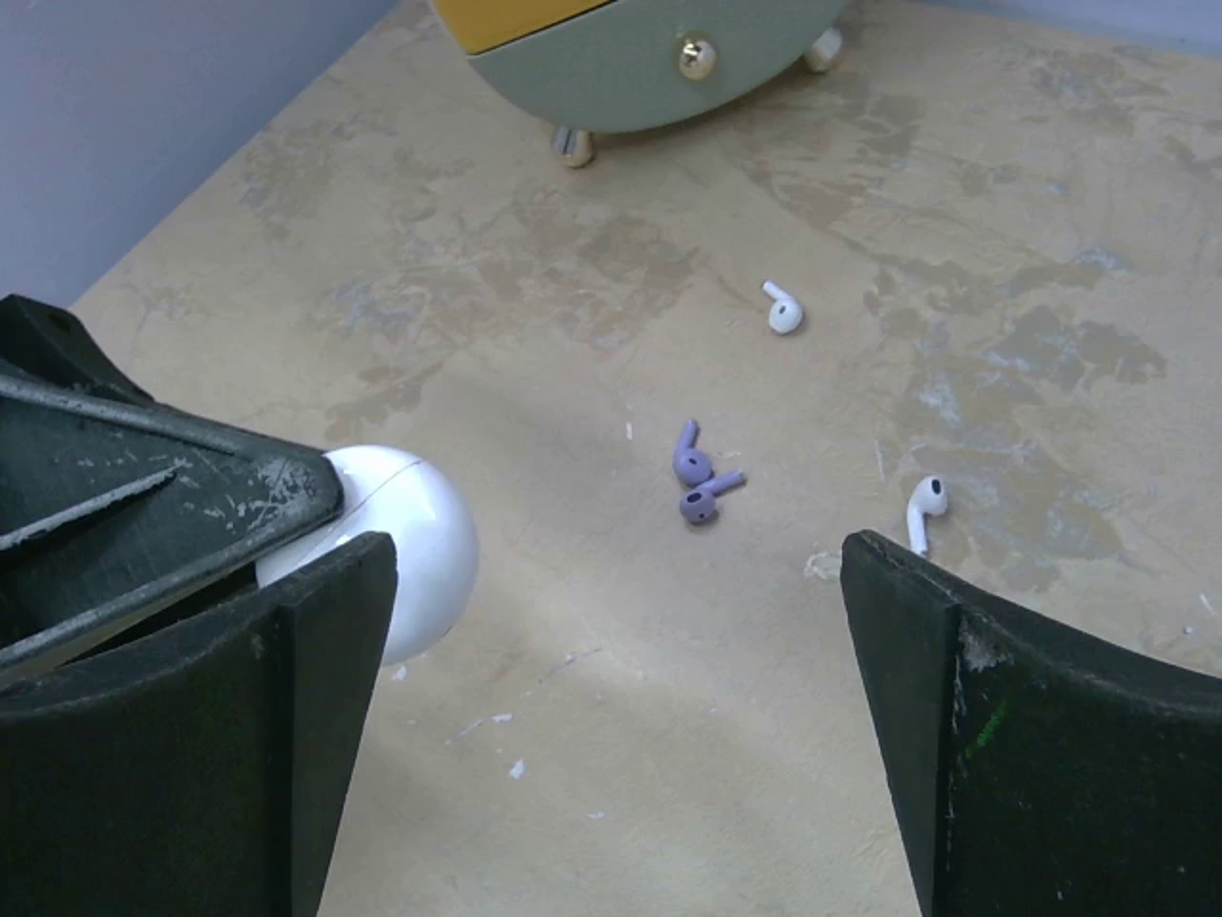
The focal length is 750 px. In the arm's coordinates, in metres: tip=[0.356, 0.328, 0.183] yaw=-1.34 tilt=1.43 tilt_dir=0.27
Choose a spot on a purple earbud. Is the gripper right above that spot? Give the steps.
Purple earbud: pixel (694, 467)
Going straight down, the gripper lands at: (734, 723)
Error right in the picture ≈ -0.008 m
Error up in the picture ≈ 0.107 m
Picture right, in the arm's axes = (cos(yaw), sin(yaw)) = (cos(-1.34), sin(-1.34)) = (0.229, -0.973)
Picture up, in the arm's axes = (-sin(yaw), cos(yaw)) = (0.973, 0.229)
Move = error right × picture right + error up × picture up = -0.008 × (0.229, -0.973) + 0.107 × (0.973, 0.229) = (0.102, 0.032) m
Goal = tip + move = (0.356, 0.328) + (0.102, 0.032) = (0.458, 0.360) m
Distance to move = √(0.102² + 0.032²) = 0.107 m
Lined up (within 0.02 m)? 0.107 ≥ 0.02, so no
